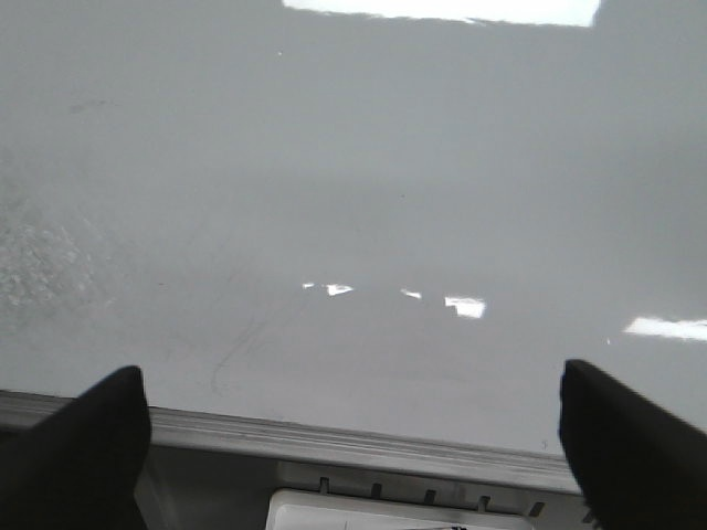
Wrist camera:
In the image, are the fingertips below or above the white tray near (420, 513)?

above

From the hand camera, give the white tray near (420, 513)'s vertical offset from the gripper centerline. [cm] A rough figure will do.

26 cm down

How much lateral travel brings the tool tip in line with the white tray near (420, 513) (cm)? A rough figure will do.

5 cm right

